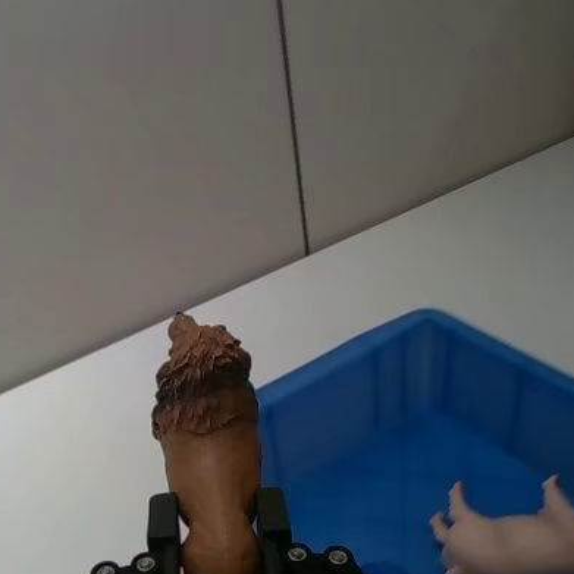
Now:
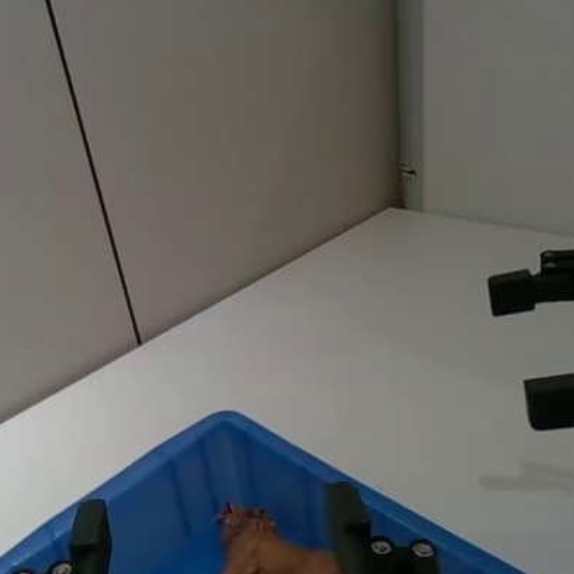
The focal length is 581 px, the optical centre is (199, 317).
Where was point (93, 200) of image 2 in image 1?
[282, 101]
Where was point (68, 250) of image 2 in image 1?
[253, 151]
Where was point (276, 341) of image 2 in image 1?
[455, 259]
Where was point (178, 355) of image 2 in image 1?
[349, 267]
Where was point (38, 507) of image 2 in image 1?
hidden
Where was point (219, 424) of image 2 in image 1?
[423, 321]
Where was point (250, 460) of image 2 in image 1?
[451, 359]
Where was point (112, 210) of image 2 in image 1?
[299, 113]
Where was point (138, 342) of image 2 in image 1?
[306, 252]
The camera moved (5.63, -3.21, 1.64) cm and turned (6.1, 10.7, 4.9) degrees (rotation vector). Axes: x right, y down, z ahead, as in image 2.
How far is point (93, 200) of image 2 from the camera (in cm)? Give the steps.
In image 1: (282, 101)
Lens distortion: small
Corrected for the turn = (282, 101) rotated by (-6.1, -10.7, -4.9) degrees = (157, 169)
Shift in x = 157 - 93 = 64 px
Pixels from centre = 157 - 199 = -42 px
Depth = (focal length * move right - pixels from centre * move ahead) / shift = (581 * 5.63 - (-42) * 1.64) / 64 = (3271.03 - (-68.88)) / 64 = 3339.91 / 64 = 52.2 cm
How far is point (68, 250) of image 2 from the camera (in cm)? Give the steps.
In image 1: (253, 151)
Lens distortion: small
Corrected for the turn = (253, 151) rotated by (-6.1, -10.7, -4.9) degrees = (133, 217)
Shift in x = 133 - 68 = 65 px
Pixels from centre = 133 - 199 = -66 px
Depth = (focal length * move right - pixels from centre * move ahead) / shift = (581 * 5.63 - (-66) * 1.64) / 65 = (3271.03 - (-108.24)) / 65 = 3379.27 / 65 = 52.0 cm
